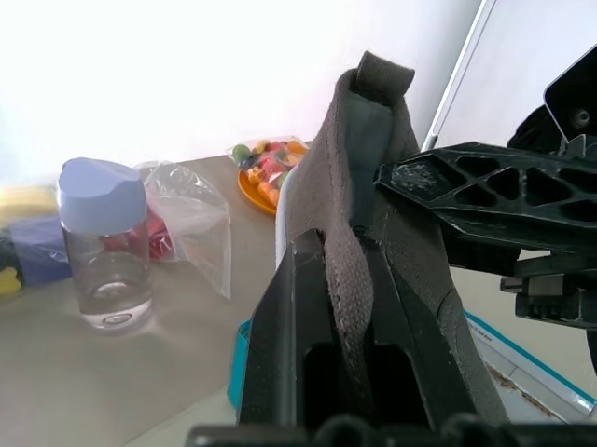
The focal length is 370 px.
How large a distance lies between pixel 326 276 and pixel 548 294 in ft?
0.332

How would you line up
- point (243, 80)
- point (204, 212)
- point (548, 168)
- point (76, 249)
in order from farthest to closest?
point (243, 80) > point (204, 212) > point (76, 249) > point (548, 168)

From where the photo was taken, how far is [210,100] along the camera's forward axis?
60.6 centimetres

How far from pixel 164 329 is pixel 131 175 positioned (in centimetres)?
15.3

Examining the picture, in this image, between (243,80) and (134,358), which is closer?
(134,358)

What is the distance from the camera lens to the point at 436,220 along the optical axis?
0.108 meters

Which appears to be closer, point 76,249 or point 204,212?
point 76,249

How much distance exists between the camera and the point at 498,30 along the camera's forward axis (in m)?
0.856

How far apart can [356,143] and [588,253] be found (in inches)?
2.87

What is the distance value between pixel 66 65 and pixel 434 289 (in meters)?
0.525

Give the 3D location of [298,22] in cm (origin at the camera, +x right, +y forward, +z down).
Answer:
(0.0, 65.7, -36.9)

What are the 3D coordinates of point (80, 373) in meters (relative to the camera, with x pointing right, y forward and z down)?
(-0.166, 0.275, 0.114)

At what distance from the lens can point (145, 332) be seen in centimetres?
31.4

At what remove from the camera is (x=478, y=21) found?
2.896 ft

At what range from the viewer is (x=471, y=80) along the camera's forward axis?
0.930 meters

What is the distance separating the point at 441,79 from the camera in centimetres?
101.2

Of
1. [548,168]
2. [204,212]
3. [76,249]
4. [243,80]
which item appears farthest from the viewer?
[243,80]

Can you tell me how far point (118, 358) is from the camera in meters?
0.291

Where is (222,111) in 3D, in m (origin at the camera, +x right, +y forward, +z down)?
(-0.131, 0.633, -0.199)

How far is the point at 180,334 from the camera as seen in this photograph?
0.321 metres

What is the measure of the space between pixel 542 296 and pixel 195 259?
11.64 inches

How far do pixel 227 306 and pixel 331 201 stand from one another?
282 mm
